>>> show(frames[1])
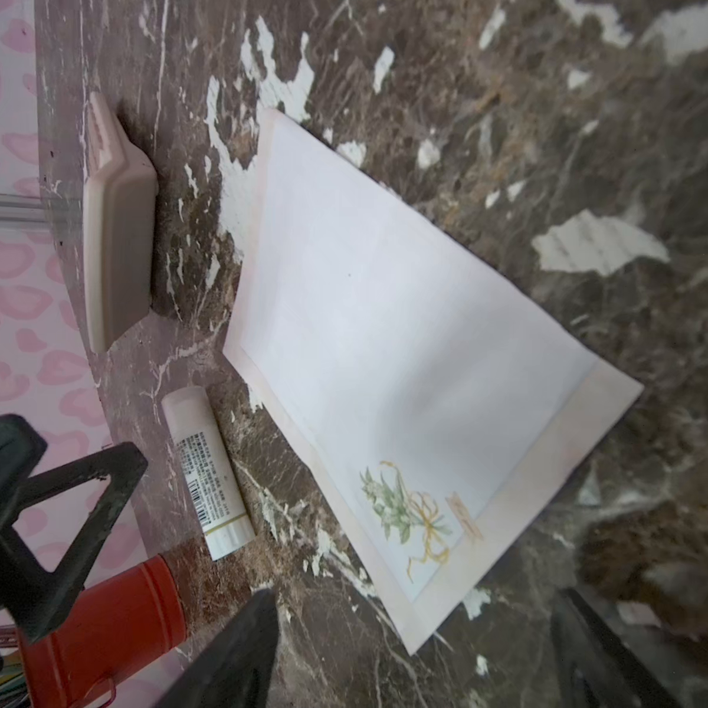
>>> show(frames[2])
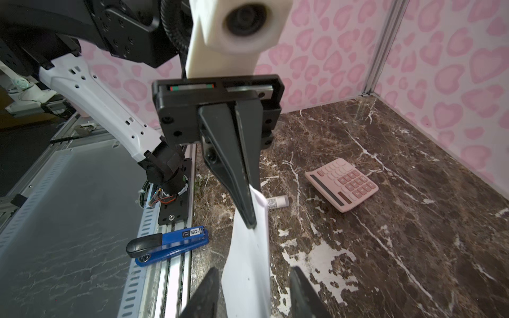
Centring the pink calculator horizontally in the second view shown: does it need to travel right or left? left
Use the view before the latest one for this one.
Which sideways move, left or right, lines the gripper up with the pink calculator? left
